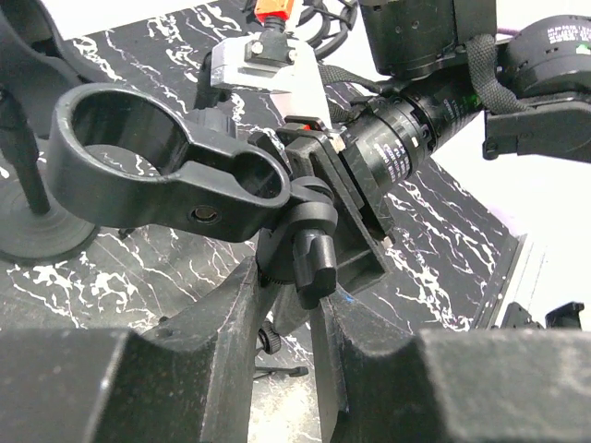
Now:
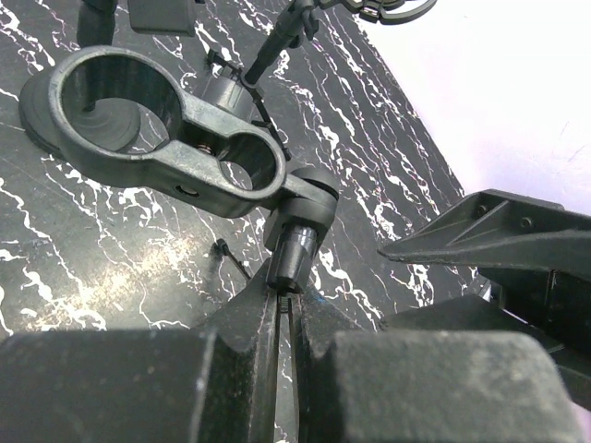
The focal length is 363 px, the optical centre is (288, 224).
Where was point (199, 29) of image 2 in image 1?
hidden
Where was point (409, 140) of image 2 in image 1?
hidden
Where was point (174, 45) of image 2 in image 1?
hidden
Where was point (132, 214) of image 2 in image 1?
[108, 302]
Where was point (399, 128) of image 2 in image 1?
hidden
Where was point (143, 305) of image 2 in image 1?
hidden
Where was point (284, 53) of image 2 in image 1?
[238, 98]
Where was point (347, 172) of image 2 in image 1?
hidden
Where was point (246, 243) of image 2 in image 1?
hidden
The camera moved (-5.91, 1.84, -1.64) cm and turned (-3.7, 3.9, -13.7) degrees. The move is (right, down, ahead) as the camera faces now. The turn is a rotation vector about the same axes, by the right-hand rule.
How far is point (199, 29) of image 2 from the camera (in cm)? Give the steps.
In image 1: hidden, so can't triangulate
Depth ≈ 49.6 cm
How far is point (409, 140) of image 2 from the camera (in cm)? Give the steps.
In image 1: hidden, so can't triangulate
Depth ≈ 68.1 cm
